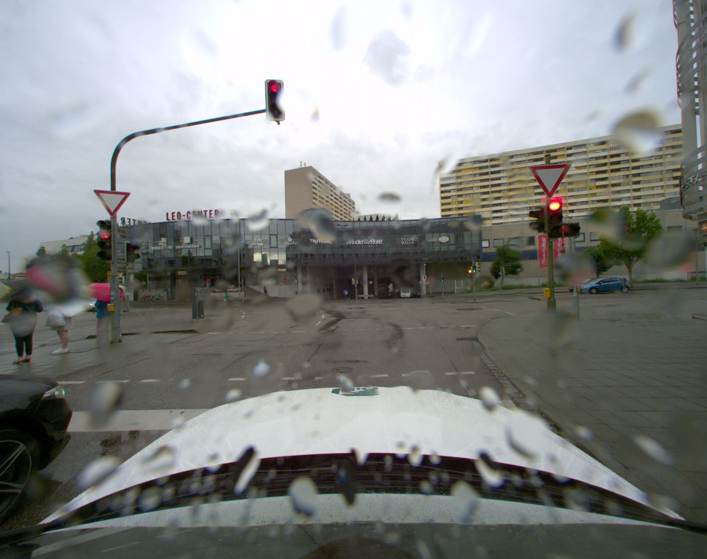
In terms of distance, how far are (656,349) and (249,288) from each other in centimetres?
4711

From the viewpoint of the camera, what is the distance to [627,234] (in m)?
32.1

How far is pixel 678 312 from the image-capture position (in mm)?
10581

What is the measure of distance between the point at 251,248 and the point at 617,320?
44294 millimetres

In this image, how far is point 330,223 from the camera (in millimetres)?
46145

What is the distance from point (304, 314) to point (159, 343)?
29.4 feet

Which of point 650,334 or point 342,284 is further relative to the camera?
point 342,284

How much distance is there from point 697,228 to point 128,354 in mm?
16602

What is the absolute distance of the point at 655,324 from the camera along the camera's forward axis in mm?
8183

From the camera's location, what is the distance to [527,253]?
50.0 m

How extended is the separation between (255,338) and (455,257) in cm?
4325

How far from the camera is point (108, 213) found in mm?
7847

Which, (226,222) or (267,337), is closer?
(267,337)

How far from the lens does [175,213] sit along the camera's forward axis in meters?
8.73

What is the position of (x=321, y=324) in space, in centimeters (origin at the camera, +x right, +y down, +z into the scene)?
(-125, 173, 1126)

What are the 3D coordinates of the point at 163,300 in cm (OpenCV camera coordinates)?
(-3135, 337, 4704)

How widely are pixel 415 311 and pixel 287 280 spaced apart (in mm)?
36498

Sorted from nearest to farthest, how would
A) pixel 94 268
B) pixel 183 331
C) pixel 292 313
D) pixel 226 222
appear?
pixel 183 331 → pixel 292 313 → pixel 226 222 → pixel 94 268

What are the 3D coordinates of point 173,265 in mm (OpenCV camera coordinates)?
(-26865, -2122, 42465)

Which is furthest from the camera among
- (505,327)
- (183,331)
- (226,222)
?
(226,222)

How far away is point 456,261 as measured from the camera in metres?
51.3

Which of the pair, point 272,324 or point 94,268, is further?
point 94,268

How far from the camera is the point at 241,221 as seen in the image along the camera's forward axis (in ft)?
140
